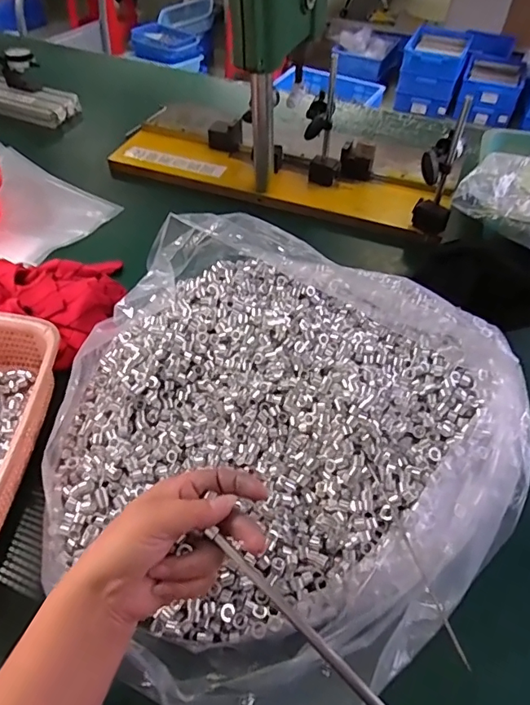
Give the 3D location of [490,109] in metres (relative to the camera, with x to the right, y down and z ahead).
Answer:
(1.111, -1.200, 2.394)

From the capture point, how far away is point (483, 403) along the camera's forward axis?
47.5 centimetres

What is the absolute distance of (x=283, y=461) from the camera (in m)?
0.47

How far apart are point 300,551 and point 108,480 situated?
0.19 metres

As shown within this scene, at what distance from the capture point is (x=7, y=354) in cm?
56.8

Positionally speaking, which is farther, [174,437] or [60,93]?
[60,93]

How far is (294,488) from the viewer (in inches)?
17.81

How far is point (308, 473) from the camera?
463 millimetres

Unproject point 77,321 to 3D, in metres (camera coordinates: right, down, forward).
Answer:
(-0.230, -0.039, 0.598)

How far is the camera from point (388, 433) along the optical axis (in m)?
0.46

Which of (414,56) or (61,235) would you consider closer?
(61,235)

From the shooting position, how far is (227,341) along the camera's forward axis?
0.53m

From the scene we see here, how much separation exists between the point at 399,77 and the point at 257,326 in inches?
96.32

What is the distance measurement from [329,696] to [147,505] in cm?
19.1

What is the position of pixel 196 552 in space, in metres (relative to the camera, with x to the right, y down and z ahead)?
(-0.049, 0.145, 0.352)

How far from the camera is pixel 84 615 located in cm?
32.7

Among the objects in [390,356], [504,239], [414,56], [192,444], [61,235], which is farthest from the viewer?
[414,56]

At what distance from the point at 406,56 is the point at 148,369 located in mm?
2537

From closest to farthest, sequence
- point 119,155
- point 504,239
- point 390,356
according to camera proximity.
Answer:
1. point 390,356
2. point 504,239
3. point 119,155

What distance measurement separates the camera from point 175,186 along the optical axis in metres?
0.86

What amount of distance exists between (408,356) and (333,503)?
0.627 ft

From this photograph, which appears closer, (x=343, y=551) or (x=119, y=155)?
(x=343, y=551)

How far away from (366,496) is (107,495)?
23.8 centimetres
